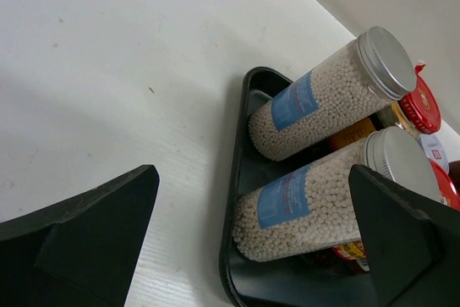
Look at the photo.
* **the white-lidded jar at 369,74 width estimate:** 55 mm.
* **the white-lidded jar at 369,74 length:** 156 mm.
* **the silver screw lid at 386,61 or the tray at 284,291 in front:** The silver screw lid.
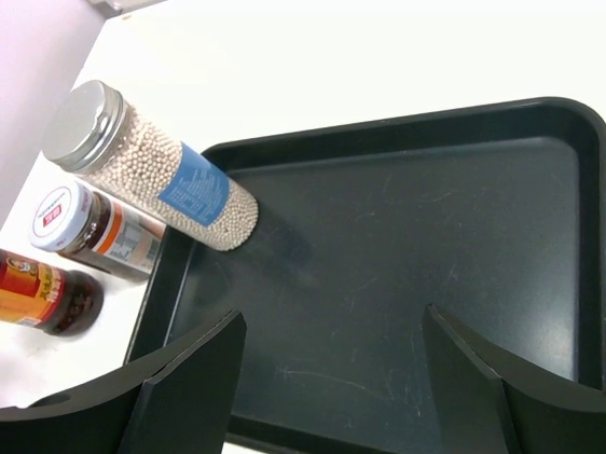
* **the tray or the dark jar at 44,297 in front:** The tray.
